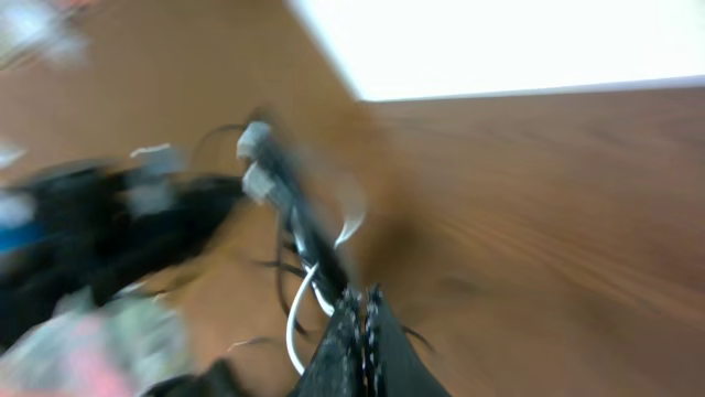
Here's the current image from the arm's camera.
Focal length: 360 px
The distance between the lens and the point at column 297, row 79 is 101 cm.
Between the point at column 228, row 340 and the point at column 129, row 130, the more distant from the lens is the point at column 129, row 130.
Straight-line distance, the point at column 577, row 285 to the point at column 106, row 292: 47 cm.
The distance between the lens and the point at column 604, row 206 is 44 cm.
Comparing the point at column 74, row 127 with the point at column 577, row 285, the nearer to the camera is the point at column 577, row 285.
